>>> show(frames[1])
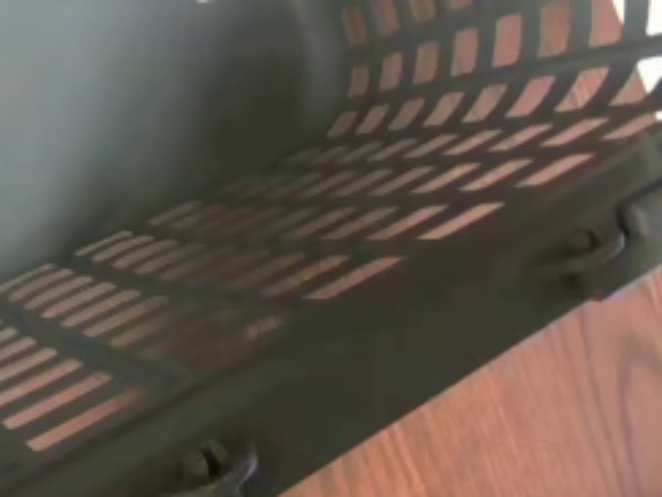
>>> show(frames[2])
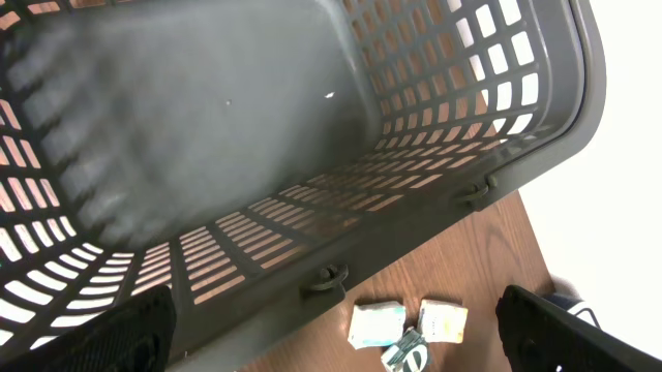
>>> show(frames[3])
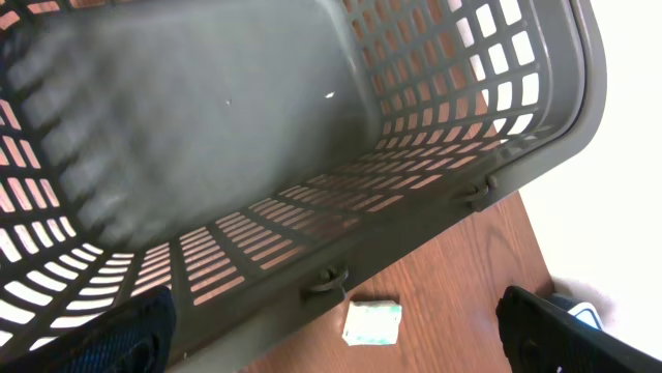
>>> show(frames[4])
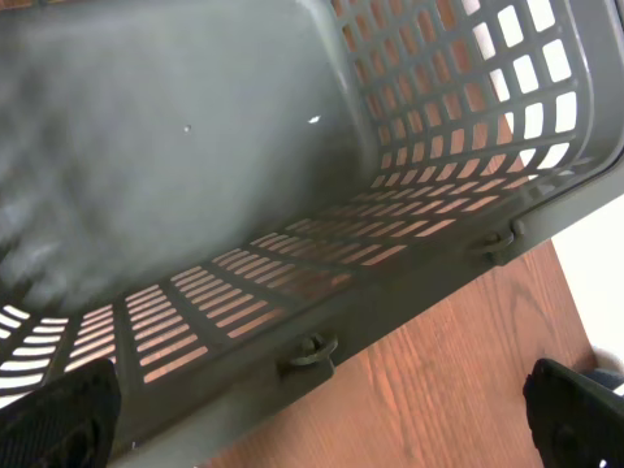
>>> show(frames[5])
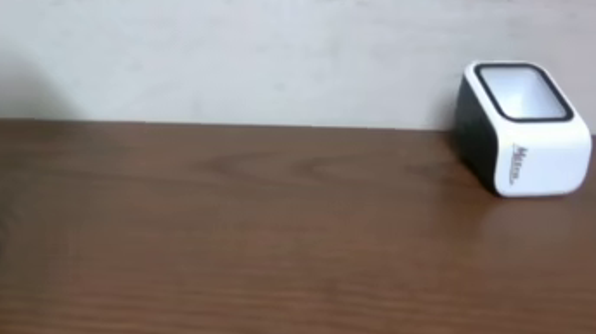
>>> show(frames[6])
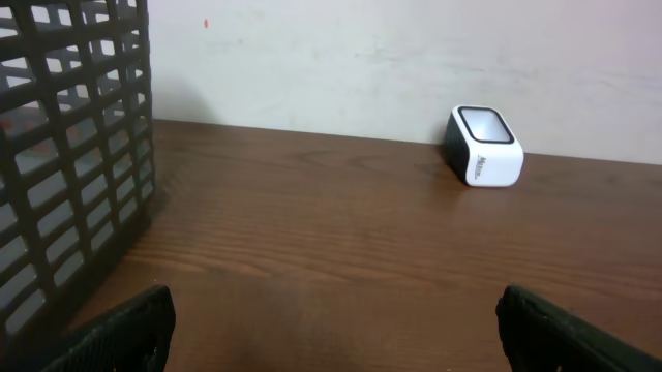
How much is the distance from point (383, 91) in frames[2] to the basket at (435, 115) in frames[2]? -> about 9.1 centimeters
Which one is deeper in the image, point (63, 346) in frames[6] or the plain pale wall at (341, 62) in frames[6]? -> the plain pale wall at (341, 62) in frames[6]
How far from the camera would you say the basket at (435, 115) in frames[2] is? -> about 37.1 centimeters
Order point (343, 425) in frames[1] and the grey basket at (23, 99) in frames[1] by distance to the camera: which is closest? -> point (343, 425) in frames[1]
